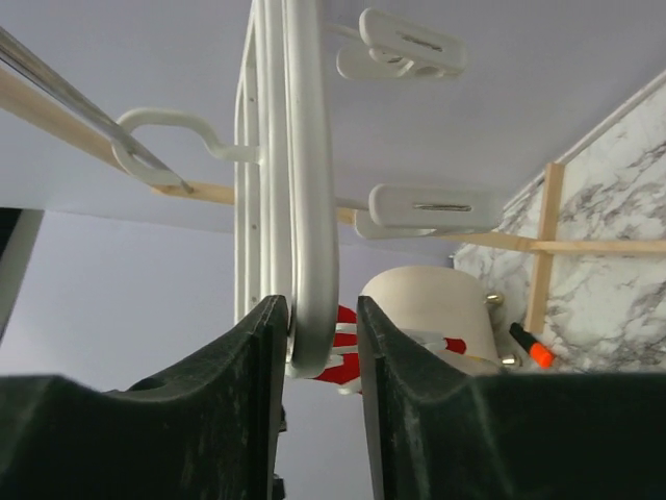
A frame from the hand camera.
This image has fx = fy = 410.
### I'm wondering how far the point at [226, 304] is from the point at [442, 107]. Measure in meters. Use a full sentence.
The direct distance between the point at [442, 107] and the point at [226, 304] works out to 0.587 meters.

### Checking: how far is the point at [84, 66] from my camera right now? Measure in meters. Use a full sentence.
The distance from the camera to the point at [84, 66] is 0.488 meters.

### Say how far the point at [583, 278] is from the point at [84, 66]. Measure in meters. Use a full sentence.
The Euclidean distance from the point at [583, 278] to the point at [84, 66] measures 0.713 meters.

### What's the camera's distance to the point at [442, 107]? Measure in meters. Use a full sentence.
From the lens, the point at [442, 107] is about 0.571 meters away.

